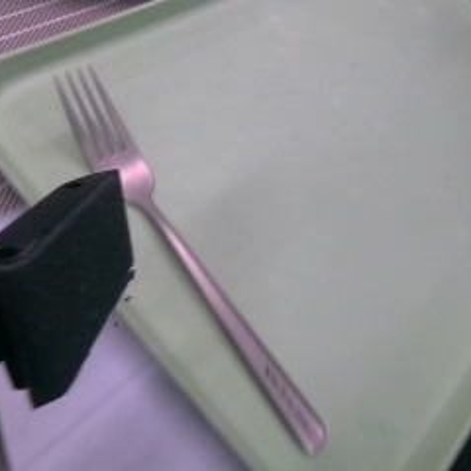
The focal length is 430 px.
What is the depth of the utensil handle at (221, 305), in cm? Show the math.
Physical size ≈ 12.7 cm
Edges: (150, 203), (320, 446)
Size in pixels = √((320 - 150)² + (446 - 203)²) = 297 px
Depth = focal length · physical size / size in pixels = 430 · 12.7 / 297 = 18.4 cm
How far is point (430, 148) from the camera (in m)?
0.264
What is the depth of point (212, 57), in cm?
24.5
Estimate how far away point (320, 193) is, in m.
0.225
